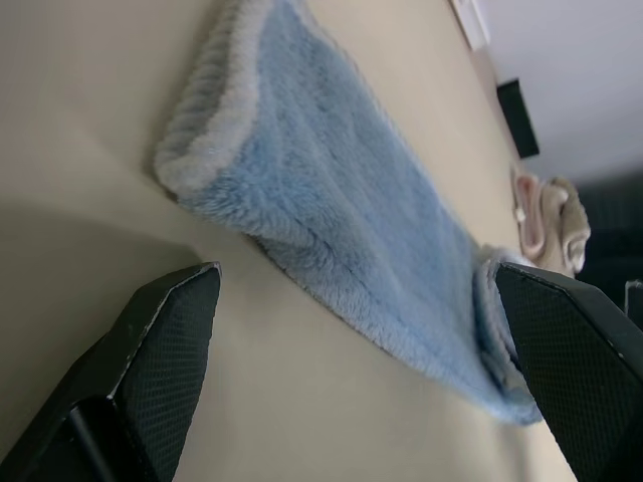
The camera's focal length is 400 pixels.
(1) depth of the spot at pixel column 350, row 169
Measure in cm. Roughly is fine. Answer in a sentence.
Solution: The distance from the camera to the spot at pixel column 350, row 169 is 15 centimetres.
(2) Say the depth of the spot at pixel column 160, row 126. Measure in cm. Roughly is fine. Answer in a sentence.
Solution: Looking through the camera, the spot at pixel column 160, row 126 is about 9 centimetres away.
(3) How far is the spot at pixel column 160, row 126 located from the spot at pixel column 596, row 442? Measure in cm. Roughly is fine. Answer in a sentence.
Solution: The distance separating the spot at pixel column 160, row 126 and the spot at pixel column 596, row 442 is roughly 10 centimetres.
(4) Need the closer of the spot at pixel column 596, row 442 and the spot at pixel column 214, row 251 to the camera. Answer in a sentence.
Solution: Looking at the spot at pixel column 596, row 442 and the spot at pixel column 214, row 251, what sits nearer the lens is the spot at pixel column 596, row 442.
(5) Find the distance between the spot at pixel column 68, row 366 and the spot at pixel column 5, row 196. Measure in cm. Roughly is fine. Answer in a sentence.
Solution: The direct distance between the spot at pixel column 68, row 366 and the spot at pixel column 5, row 196 works out to 3 centimetres.
